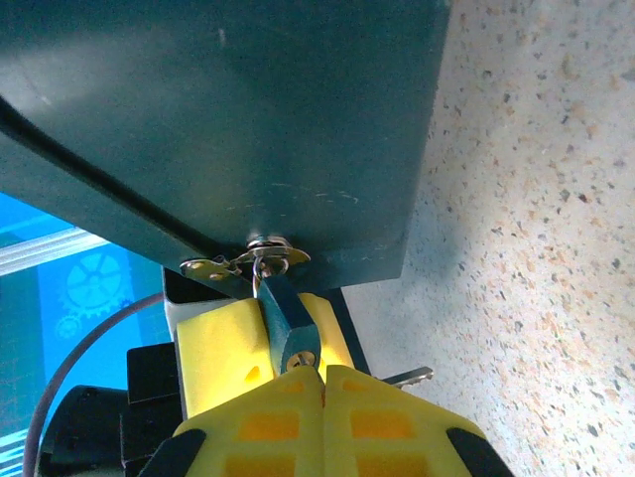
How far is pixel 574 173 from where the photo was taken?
0.09m

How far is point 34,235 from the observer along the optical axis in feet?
2.54

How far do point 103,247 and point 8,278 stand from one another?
0.20 m

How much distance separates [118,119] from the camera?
58 millimetres

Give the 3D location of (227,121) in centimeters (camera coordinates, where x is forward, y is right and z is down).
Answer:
(6.1, -1.4, -1.9)

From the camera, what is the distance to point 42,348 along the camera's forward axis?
0.77m

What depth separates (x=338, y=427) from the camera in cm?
6.4

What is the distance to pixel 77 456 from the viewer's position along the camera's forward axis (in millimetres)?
200

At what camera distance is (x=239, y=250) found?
0.11 m

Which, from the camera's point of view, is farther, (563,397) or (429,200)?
(429,200)

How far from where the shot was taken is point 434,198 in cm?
17.7

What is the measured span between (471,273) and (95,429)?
0.21m

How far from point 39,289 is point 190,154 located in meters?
0.95

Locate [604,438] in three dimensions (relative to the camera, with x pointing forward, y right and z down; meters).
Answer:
(0.111, 0.083, 0.057)

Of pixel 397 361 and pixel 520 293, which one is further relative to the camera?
pixel 397 361

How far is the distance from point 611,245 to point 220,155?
0.289 feet

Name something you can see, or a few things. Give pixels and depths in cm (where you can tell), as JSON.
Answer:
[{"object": "key", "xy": [412, 376]}, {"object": "padlock", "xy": [288, 333], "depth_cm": 9.6}]

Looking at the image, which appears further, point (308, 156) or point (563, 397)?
point (563, 397)
